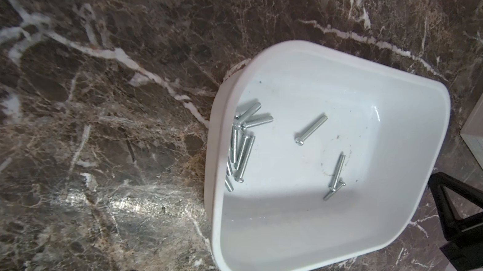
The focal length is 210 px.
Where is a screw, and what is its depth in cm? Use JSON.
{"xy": [299, 139], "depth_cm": 21.6}
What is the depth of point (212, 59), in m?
0.163
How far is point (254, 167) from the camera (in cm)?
20.7
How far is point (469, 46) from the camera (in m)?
0.295
